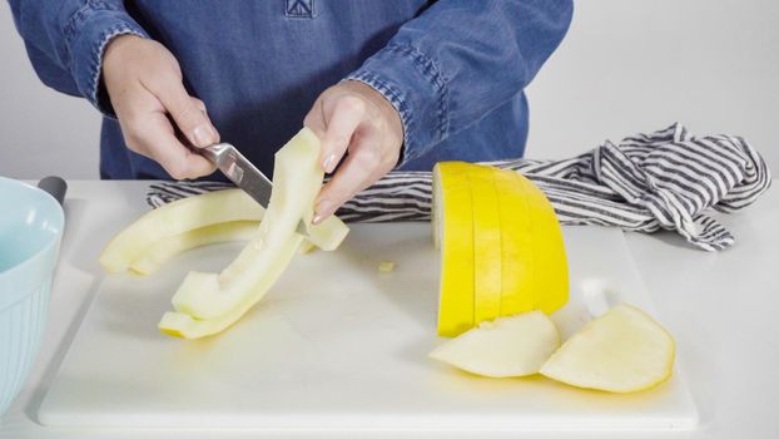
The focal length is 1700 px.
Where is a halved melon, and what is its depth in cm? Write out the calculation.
Position in the image: (494, 246)
Endpoints: (475, 164), (511, 314)
Span in the image = sqrt((511 - 475)^2 + (314 - 164)^2) = 154 px
Real span ≈ 11.9 cm
Depth = focal length * real span / span in the image = 1700 * 11.9 / 154 = 131.4 cm
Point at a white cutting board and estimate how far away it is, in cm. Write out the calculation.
Position in the image: (335, 349)
Endpoints: (64, 359), (675, 374)
Span in the image = sqrt((675 - 64)^2 + (374 - 359)^2) = 611 px
Real span ≈ 46.6 cm
Depth = focal length * real span / span in the image = 1700 * 46.6 / 611 = 129.7 cm
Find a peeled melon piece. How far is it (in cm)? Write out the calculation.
Position in the image: (267, 238)
Endpoints: (207, 319), (317, 141)
Span in the image = sqrt((317 - 207)^2 + (319 - 141)^2) = 209 px
Real span ≈ 16.3 cm
Depth = focal length * real span / span in the image = 1700 * 16.3 / 209 = 132.6 cm
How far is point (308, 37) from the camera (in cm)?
157.2
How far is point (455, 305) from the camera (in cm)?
131.4
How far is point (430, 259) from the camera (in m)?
1.458
